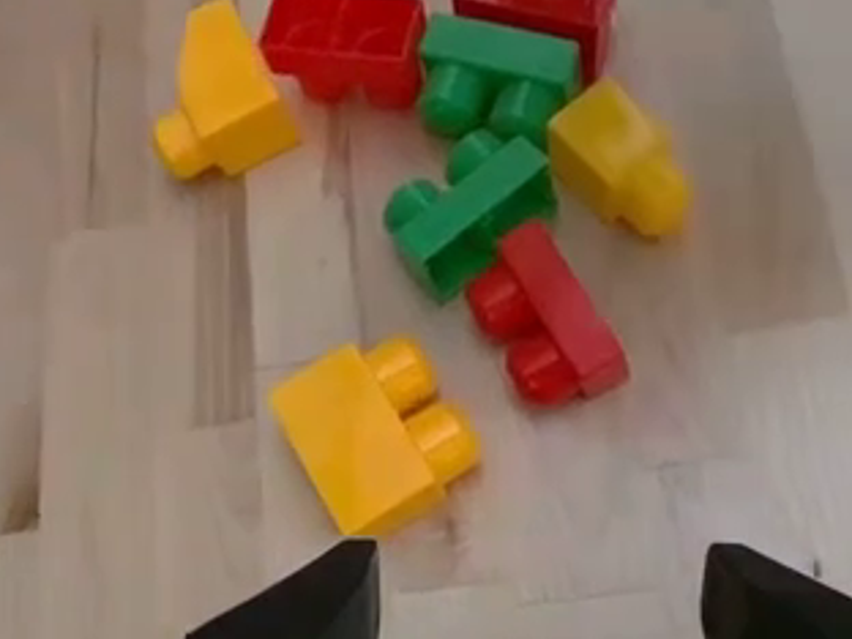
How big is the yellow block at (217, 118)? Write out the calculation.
Physical span ≈ 5.5 cm
Edges: (182, 48), (243, 170)
Span in pixels = √((243 - 182)² + (170 - 48)²) = 136 px
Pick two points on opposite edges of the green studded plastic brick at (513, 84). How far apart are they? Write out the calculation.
Physical span ≈ 6.0 cm
Edges: (428, 72), (574, 93)
Span in pixels = √((574 - 428)² + (93 - 72)²) = 148 px
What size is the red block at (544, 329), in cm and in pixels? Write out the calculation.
Physical span ≈ 6.2 cm
Edges: (498, 256), (586, 394)
Span in pixels = √((586 - 498)² + (394 - 256)²) = 164 px
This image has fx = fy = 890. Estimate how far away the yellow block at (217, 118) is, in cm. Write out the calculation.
Distance from the camera = focal length · physical span / span in pixels = 890 · 5.5 / 136 = 36.0 cm
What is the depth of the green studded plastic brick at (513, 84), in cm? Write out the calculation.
Distance from the camera = focal length · physical span / span in pixels = 890 · 6.0 / 148 = 36.1 cm
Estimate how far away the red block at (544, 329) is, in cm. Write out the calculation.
Distance from the camera = focal length · physical span / span in pixels = 890 · 6.2 / 164 = 33.6 cm
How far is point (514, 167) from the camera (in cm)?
33.2
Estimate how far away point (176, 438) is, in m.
0.356
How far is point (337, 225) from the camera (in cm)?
37.3
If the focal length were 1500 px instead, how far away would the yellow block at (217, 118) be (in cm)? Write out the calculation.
Distance from the camera = focal length · physical span / span in pixels = 1500 · 5.5 / 136 = 60.7 cm
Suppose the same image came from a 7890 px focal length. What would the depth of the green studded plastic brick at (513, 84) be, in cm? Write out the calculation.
Distance from the camera = focal length · physical span / span in pixels = 7890 · 6.0 / 148 = 319.9 cm
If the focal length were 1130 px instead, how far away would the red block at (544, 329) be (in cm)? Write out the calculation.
Distance from the camera = focal length · physical span / span in pixels = 1130 · 6.2 / 164 = 42.7 cm
